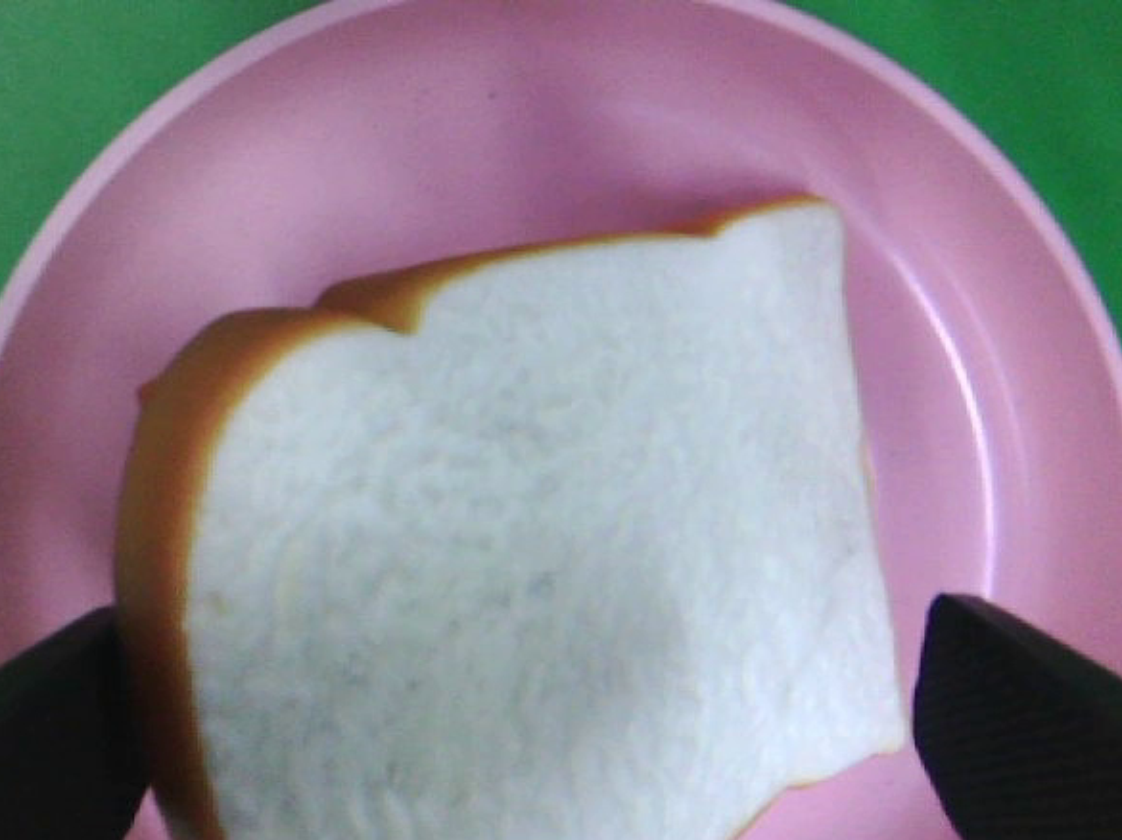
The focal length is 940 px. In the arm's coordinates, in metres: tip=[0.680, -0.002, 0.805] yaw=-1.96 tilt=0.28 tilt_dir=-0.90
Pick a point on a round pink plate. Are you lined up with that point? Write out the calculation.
Round pink plate: at (373, 135)
Where the gripper would land: (488, 547)
Offset right in the picture: about -0.021 m
Offset up in the picture: about 0.075 m
Picture right, in the arm's axes = (cos(yaw), sin(yaw)) = (cos(-1.96), sin(-1.96)) = (-0.379, -0.925)
Picture up, in the arm's axes = (-sin(yaw), cos(yaw)) = (0.925, -0.379)
Move = offset right * picture right + offset up * picture up = -0.021 * (-0.379, -0.925) + 0.075 * (0.925, -0.379) = (0.077, -0.009) m
Target = tip + move = (0.680, -0.002) + (0.077, -0.009) = (0.757, -0.011) m
Distance to move = sqrt(0.077^2 + (-0.009)^2) = 0.078 m
Lined up (within 0.02 m)? 0.078 >= 0.02, so no
